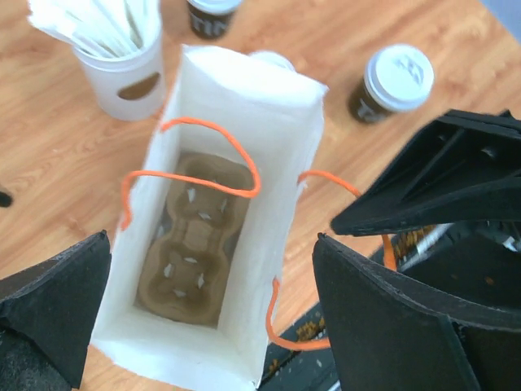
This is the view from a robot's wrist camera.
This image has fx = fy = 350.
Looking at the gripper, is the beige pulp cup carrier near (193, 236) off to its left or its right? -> left
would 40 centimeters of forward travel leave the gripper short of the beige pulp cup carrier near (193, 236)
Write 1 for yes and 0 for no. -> 0
